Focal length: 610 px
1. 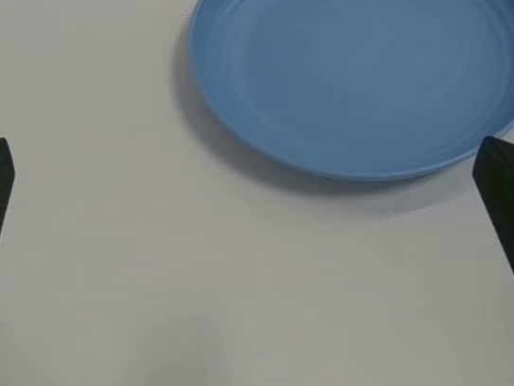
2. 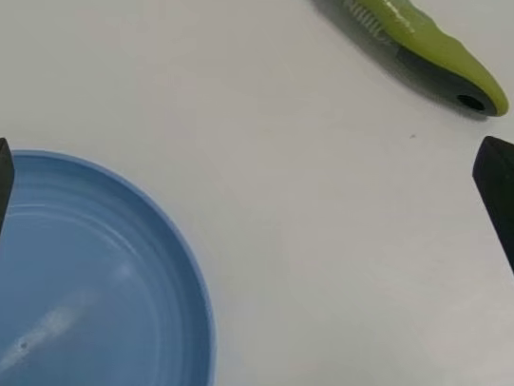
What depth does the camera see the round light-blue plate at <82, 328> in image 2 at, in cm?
31.5
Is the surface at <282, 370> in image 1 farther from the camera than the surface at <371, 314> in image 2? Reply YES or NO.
NO.
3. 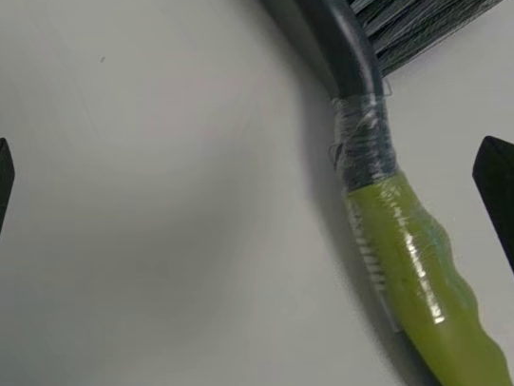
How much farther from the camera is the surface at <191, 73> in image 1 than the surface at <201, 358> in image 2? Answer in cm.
7.8
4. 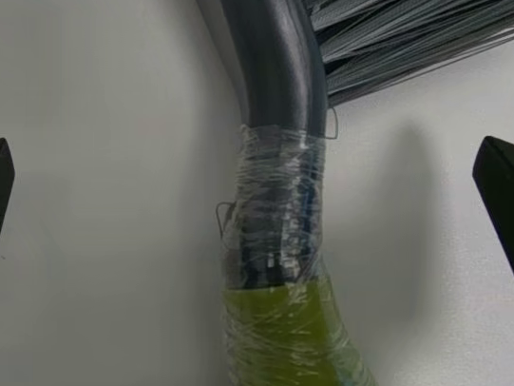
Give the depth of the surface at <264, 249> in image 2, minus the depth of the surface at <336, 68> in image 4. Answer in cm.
20.9
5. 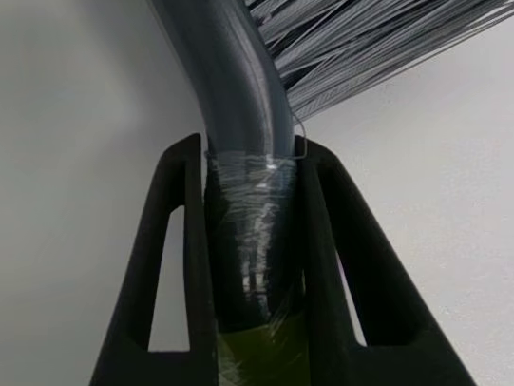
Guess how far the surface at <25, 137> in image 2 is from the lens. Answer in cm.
34.4
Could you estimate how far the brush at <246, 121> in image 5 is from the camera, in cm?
11.1
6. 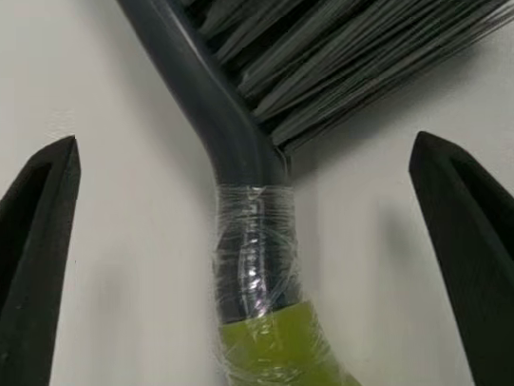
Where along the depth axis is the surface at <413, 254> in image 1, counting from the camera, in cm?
30.5
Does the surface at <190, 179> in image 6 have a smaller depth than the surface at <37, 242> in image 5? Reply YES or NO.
NO.
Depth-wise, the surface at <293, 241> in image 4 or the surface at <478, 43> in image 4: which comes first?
surface at <293, 241> in image 4
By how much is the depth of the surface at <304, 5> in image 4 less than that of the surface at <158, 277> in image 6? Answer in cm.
7.5
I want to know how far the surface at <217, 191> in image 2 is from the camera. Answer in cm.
34.5
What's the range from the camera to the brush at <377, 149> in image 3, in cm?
20.6
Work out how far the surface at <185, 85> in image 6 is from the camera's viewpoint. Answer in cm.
13.9
